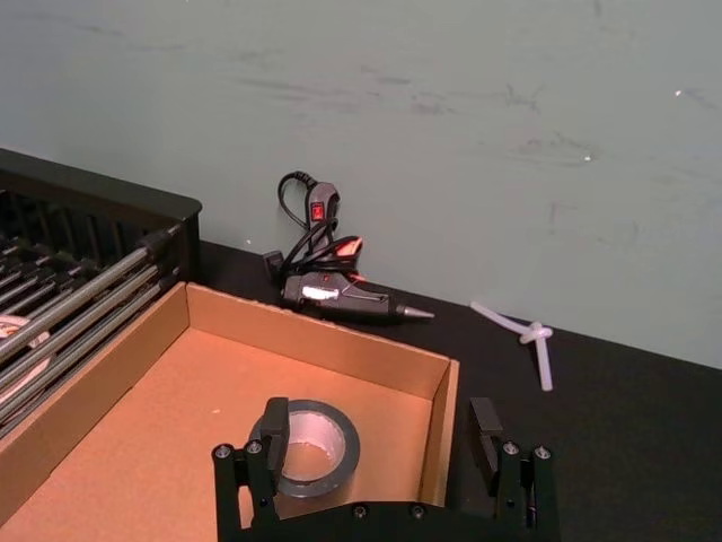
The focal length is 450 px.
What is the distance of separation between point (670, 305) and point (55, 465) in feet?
1.42

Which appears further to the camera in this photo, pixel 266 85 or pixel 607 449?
pixel 266 85

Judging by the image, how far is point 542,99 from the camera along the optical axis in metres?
0.30

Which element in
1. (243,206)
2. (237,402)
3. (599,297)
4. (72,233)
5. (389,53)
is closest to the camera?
(237,402)

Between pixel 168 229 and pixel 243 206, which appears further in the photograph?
pixel 243 206

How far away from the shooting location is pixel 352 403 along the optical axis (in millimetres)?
295

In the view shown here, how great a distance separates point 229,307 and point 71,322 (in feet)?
0.32

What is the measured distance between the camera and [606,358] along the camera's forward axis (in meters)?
0.37

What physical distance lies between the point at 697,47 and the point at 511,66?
0.348 feet

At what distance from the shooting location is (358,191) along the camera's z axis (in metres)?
0.37

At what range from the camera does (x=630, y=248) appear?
0.34 m

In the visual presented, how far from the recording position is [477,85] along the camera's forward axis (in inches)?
12.03

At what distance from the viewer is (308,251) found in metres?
0.36

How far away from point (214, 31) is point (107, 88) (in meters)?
0.12

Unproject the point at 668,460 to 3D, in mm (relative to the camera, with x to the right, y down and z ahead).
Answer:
(200, 120, 289)

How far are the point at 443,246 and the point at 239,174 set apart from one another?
0.625 ft

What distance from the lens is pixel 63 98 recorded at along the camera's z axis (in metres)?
0.40

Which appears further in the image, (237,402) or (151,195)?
(151,195)

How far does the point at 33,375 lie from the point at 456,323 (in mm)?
295

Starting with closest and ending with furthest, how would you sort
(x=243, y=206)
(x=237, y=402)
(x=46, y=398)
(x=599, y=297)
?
(x=46, y=398) < (x=237, y=402) < (x=599, y=297) < (x=243, y=206)

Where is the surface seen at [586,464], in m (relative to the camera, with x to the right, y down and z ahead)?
(0.141, 0.118, 0.279)

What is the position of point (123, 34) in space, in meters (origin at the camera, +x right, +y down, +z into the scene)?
(-0.196, -0.198, 0.358)

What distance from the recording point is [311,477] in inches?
9.71
